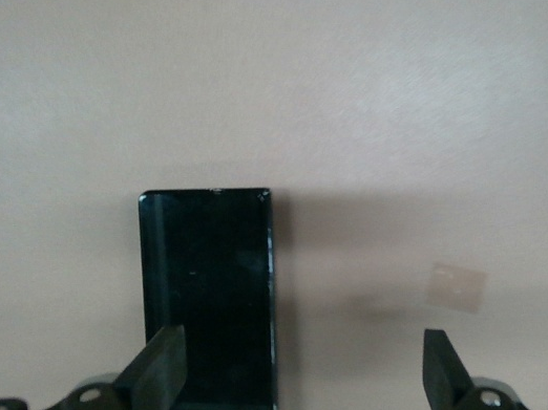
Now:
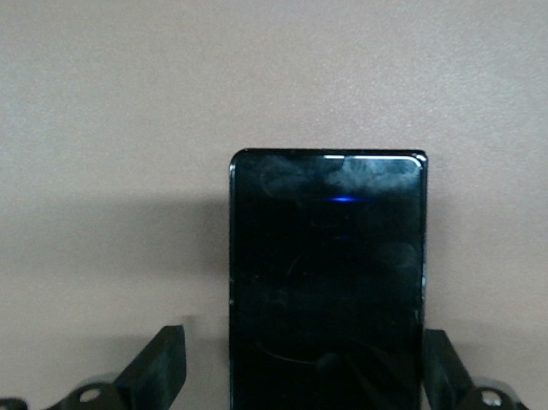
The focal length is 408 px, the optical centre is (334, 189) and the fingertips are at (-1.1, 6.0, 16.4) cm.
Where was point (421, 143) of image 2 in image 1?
[269, 178]
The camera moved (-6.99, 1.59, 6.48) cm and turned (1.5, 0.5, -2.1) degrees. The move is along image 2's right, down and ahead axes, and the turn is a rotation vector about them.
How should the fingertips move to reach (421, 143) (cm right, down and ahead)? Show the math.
In image 1: (269, 178)
Lens distortion: small
With the camera's turn undone = (269, 178) rotated by (-1.5, -0.5, 2.1) degrees = (266, 186)
Disparity in x = 266 - 421 = -155 px
Pixels from centre = 266 - 334 = -68 px
Depth = (focal length · move right - pixels from centre · move ahead) / disparity = (408 · (-6.99) - (-68) · 6.48) / (-155) = (-2851.92 - (-440.64)) / (-155) = -2411.28 / (-155) = 15.6 cm
Right of the camera = (x - centre x) · depth / focal length = (421 - 334) · 15.6 / 408 = 3.3 cm
Down from the camera = (y - centre y) · depth / focal length = (143 - 189) · 15.6 / 408 = -1.8 cm
Offset = (right, down, depth) - fingertips = (3.3, -1.8, 15.6) - (-1.1, 6.0, 16.4) = (4.4, -7.8, -0.8) cm
Between the fingers? no
